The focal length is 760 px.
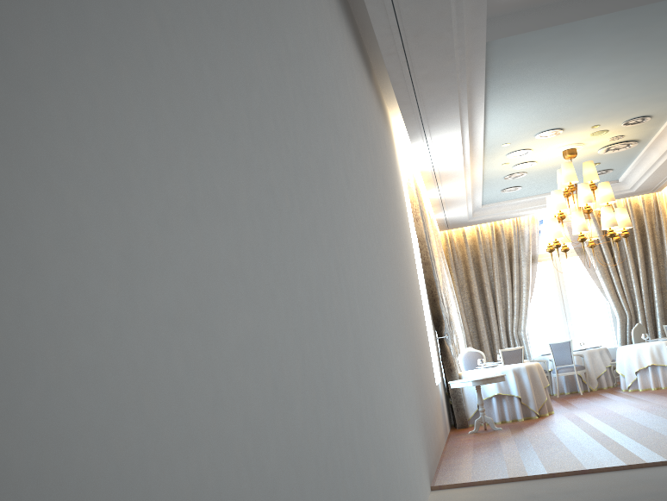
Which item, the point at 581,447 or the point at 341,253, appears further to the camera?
the point at 581,447

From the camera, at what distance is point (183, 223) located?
1.82 meters

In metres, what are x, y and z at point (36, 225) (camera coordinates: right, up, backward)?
(-0.46, 0.04, -1.17)

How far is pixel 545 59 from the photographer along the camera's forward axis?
8975 mm

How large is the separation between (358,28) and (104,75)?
6.70m

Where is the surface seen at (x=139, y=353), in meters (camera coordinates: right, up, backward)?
(-0.37, -0.20, -1.45)

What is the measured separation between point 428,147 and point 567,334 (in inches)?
343

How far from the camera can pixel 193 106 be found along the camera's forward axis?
2059mm

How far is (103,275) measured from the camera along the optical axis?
1.36 meters

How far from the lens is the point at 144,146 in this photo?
166 cm

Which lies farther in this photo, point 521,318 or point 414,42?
point 521,318

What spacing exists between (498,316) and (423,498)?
1210cm

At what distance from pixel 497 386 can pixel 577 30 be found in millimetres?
5631

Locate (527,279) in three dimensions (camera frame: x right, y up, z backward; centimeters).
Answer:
(446, -68, -1781)

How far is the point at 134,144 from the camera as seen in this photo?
1.61 m

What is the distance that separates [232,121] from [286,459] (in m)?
1.07

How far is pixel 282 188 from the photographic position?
2.98 metres

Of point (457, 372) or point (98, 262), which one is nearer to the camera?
point (98, 262)

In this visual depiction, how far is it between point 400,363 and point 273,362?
394 cm

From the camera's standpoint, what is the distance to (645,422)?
9.48 m

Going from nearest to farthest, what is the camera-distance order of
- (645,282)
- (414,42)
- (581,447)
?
(414,42) → (581,447) → (645,282)

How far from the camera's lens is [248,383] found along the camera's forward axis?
2.10 meters

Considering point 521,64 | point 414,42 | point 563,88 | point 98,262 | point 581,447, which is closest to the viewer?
point 98,262
